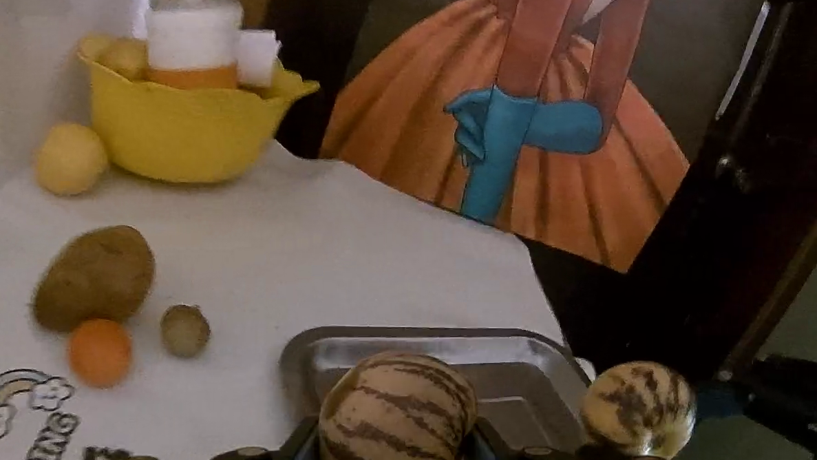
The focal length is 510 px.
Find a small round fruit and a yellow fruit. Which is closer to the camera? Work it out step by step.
Small round fruit: at (185, 330), depth ~ 25.2 cm
Yellow fruit: at (70, 158), depth ~ 31.4 cm
Depths: 25.2 < 31.4
Closer to the camera: small round fruit
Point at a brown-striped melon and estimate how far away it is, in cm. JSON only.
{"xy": [397, 442], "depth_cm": 12.5}
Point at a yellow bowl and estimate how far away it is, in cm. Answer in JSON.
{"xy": [184, 132], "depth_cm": 35.3}
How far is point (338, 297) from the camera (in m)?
0.358
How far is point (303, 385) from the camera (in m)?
0.264
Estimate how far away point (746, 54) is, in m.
0.651
